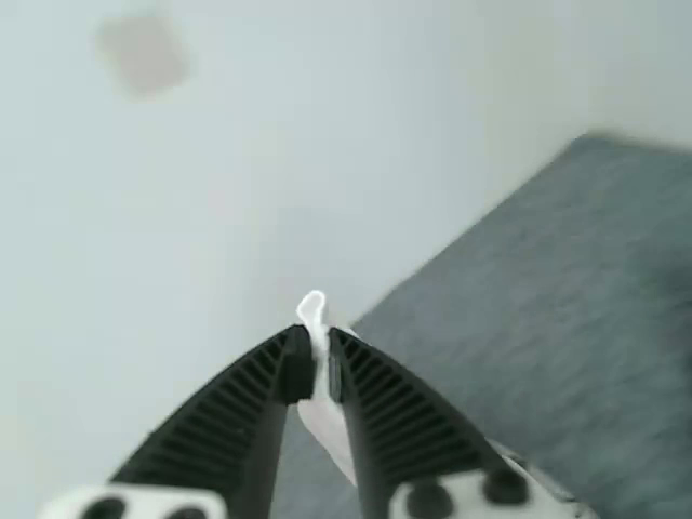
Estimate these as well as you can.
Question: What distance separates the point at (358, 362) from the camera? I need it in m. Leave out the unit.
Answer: 0.118

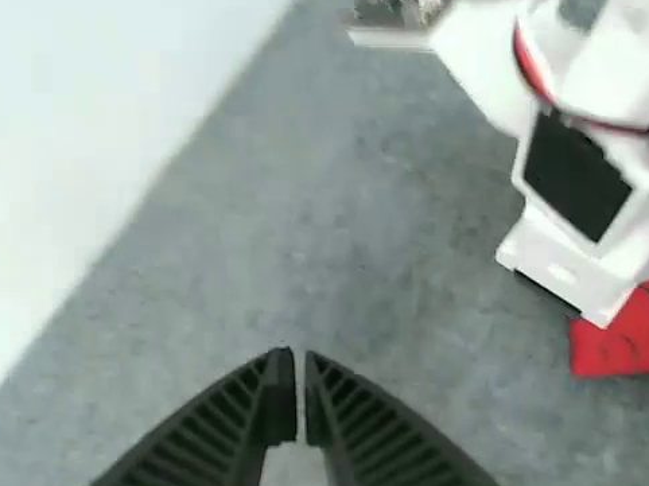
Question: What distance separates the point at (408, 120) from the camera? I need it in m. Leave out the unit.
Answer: 0.476

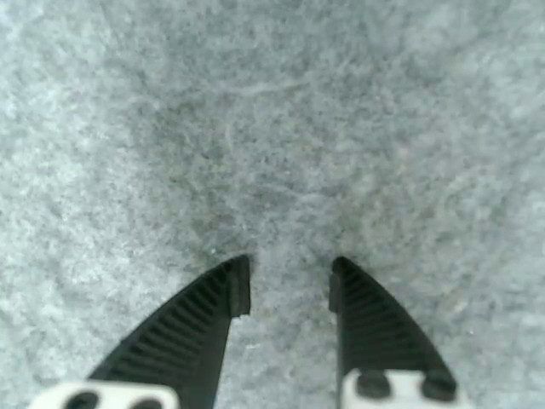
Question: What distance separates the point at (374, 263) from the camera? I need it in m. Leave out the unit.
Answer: 0.162

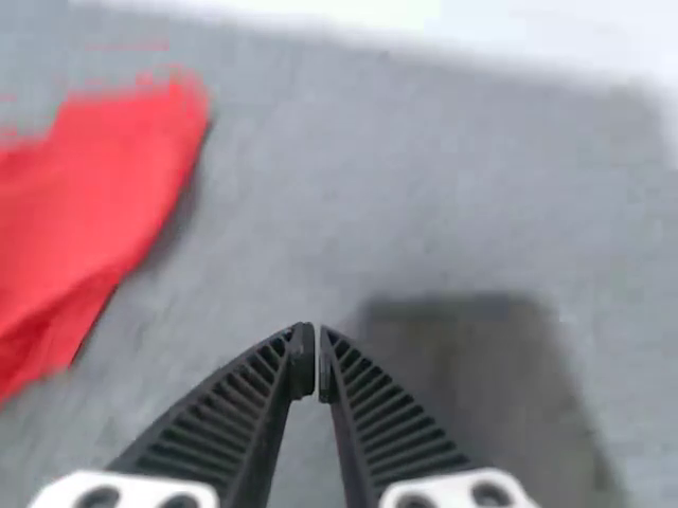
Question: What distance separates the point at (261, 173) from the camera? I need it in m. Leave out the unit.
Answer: 0.401

